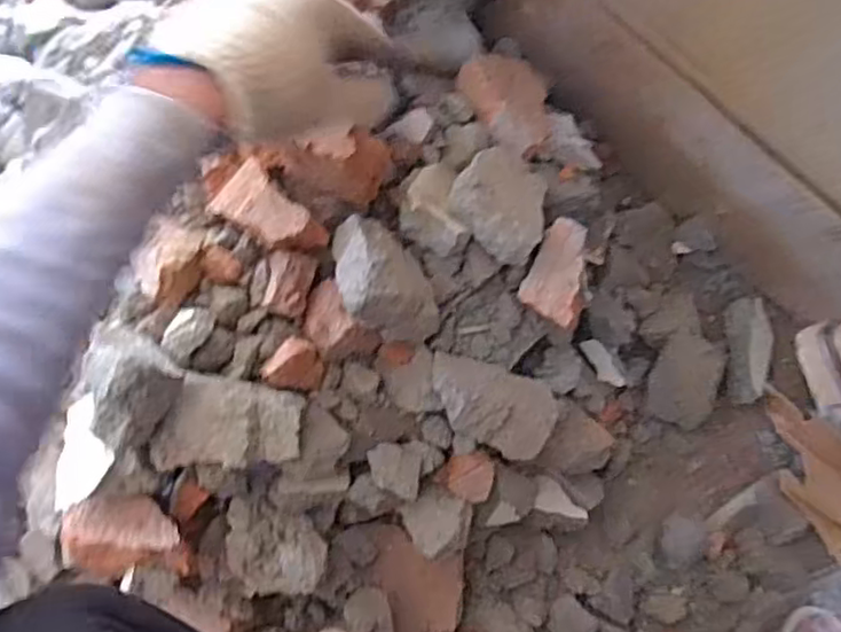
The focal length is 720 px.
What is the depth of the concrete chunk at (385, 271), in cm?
47.4
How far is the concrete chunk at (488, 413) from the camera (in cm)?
52.5
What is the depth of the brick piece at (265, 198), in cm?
48.4
